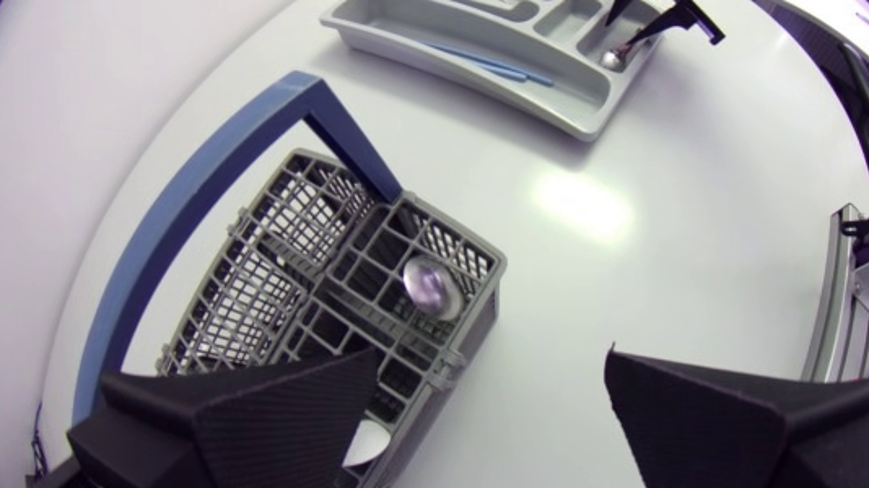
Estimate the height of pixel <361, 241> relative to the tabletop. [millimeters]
117

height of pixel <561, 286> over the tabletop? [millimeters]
0

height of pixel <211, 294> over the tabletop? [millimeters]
114

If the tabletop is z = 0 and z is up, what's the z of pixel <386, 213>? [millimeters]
118

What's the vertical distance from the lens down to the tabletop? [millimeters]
278

